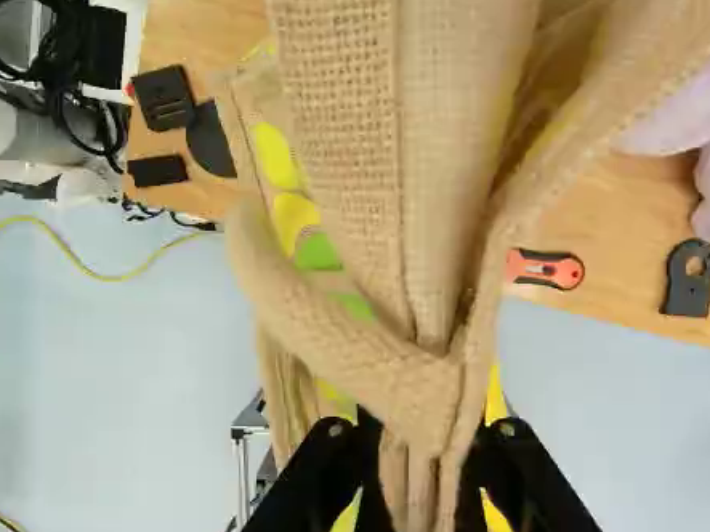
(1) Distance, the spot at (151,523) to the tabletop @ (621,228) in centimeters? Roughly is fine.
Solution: 181 cm or so.
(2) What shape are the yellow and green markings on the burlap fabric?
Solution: They look like round dots.
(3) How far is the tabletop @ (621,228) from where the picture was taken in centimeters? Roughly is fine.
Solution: That's 46 cm.
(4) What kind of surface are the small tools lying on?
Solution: A light wooden tabletop
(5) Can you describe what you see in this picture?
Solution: Your black gripper is holding up a piece of tan burlap fabric with yellow and green dots, in front of a wooden table with a red-orange tool and some dark objects on it.
